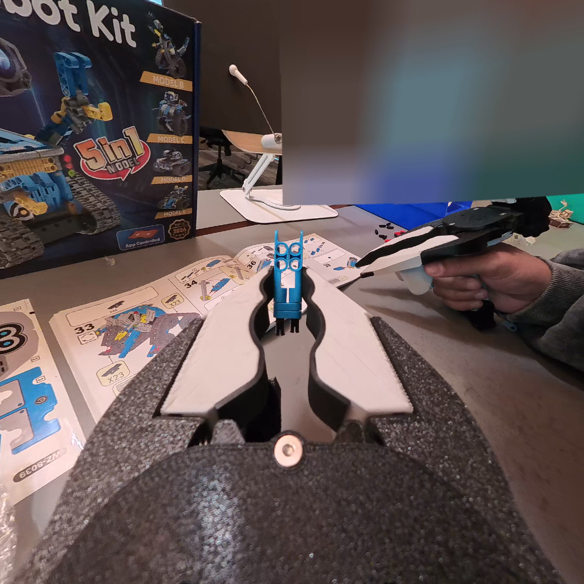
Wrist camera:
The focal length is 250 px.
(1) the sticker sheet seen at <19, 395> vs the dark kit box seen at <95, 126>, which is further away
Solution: The dark kit box sits farther back.
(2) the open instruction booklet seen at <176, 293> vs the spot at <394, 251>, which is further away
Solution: The spot at <394, 251> sits farther back.
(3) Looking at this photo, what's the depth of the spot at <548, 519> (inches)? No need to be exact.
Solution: Estimated at 6 inches.
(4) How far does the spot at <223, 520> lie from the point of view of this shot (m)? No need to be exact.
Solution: The spot at <223, 520> sits about 0.04 metres away.
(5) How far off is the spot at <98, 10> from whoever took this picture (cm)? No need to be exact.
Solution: That's 17 centimetres.
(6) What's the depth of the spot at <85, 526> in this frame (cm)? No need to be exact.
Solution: Maybe 4 centimetres.
